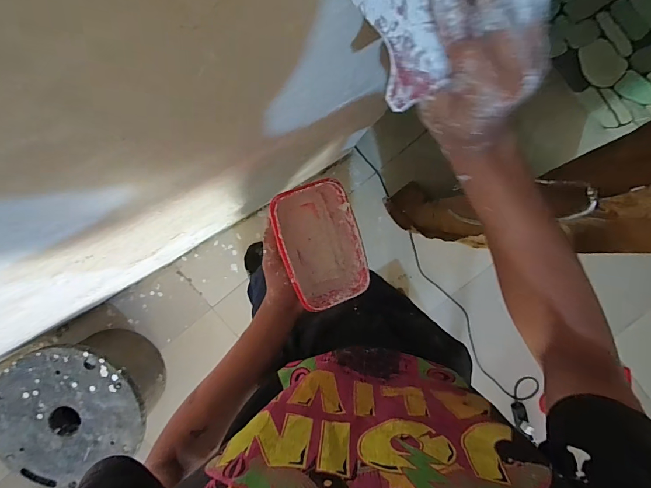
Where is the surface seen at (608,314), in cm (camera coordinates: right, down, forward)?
(156.8, 39.0, 205.6)

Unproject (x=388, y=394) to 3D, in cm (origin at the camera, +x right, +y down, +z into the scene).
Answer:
(6.6, 15.9, 38.9)

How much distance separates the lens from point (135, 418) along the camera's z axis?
117.1 centimetres

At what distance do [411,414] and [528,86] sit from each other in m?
0.29

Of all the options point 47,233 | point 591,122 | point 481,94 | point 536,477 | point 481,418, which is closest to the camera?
point 481,94

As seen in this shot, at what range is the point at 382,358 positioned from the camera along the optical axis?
1.459 ft

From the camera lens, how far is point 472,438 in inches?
12.05

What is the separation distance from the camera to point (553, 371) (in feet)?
1.17

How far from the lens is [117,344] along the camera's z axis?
5.068 feet

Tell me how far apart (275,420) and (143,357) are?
1.39 meters

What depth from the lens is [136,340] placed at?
1656mm

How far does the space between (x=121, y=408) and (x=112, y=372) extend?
0.12 m

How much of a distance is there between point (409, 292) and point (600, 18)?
3.651 feet

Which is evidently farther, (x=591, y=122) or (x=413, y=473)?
(x=591, y=122)

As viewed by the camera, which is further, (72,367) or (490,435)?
(72,367)

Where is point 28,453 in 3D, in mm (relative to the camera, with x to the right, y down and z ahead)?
(-958, 674, 1171)

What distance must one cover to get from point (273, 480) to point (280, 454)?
0.086 ft

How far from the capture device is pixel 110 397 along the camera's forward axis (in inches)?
45.96

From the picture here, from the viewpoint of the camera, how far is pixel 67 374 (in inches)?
45.42

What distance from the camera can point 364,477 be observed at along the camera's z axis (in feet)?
0.86

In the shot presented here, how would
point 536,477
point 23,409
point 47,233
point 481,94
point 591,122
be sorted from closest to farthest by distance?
1. point 481,94
2. point 536,477
3. point 47,233
4. point 23,409
5. point 591,122

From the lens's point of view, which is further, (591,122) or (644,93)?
(591,122)

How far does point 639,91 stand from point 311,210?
4.468ft
